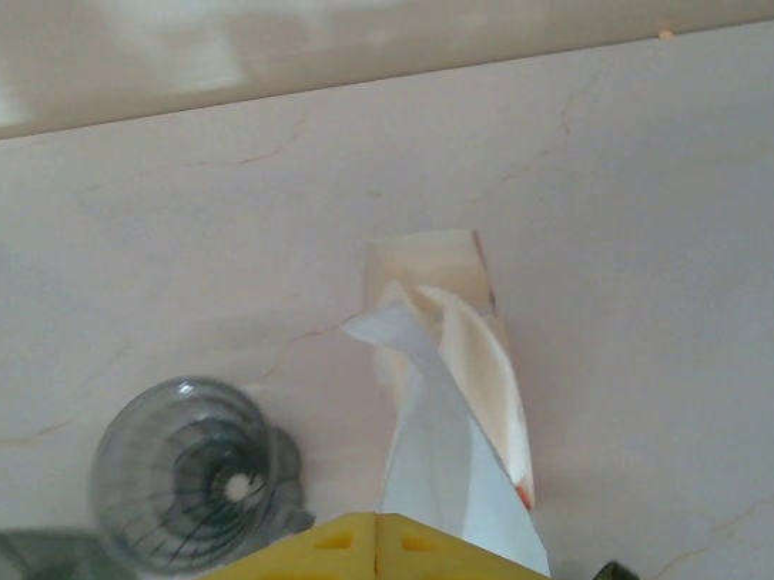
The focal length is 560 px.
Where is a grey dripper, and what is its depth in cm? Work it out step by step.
Position in the image: (190, 478)
Endpoints: (92, 506), (293, 439)
Size in pixels = sqrt((293 - 92)**2 + (506 - 439)**2) = 212 px
Actual size ~ 12.8 cm
Distance from the camera = focal length * actual size / size in pixels = 560 * 12.8 / 212 = 33.8 cm
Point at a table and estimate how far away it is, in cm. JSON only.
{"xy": [131, 258], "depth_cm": 45.1}
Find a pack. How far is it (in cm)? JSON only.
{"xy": [425, 265], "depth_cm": 27.3}
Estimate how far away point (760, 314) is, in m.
0.36
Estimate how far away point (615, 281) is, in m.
0.39
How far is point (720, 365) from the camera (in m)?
0.35
